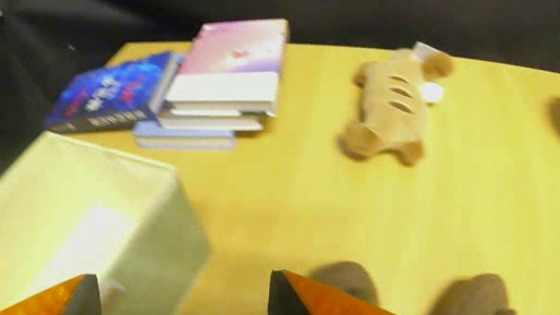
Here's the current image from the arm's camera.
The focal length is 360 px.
In terms of distance to the camera, between the point at x=89, y=40 and the plush toy at pixel x=392, y=105 the larger belongs to the point at x=89, y=40.
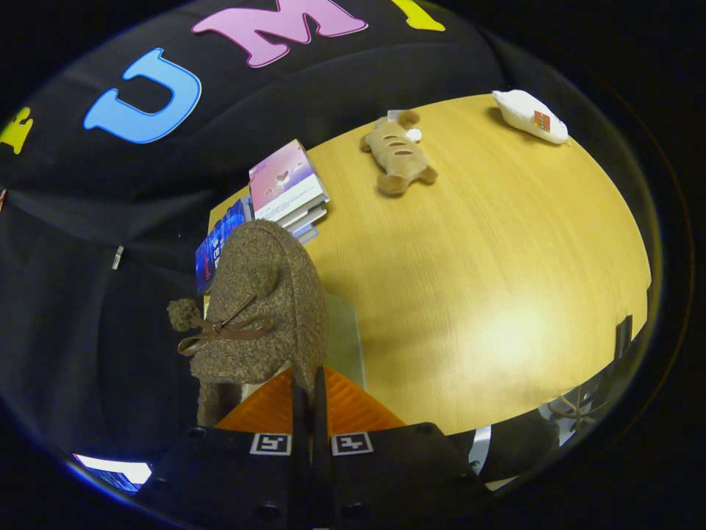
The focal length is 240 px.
In terms of distance to the camera, between the point at x=300, y=178 and the pale translucent panel at pixel x=344, y=338 the larger belongs to the point at x=300, y=178.
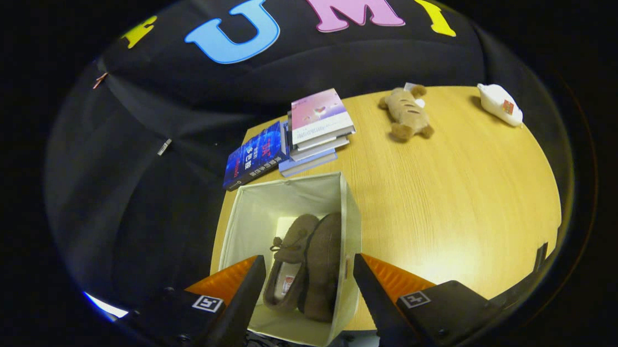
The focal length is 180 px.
In terms of distance to the camera, between the plush toy at pixel x=407, y=114 and the open storage box at pixel x=244, y=213 the larger belongs to the plush toy.
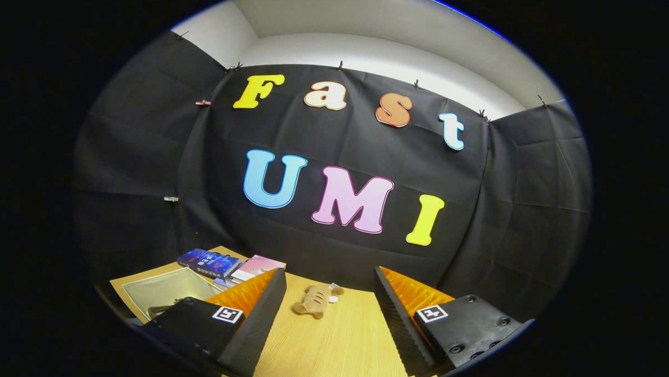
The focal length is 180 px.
In terms of distance to the camera, between the small tan shoe at pixel x=312, y=302 and the black cloth wall at pixel x=328, y=235 the larger belongs to the black cloth wall.
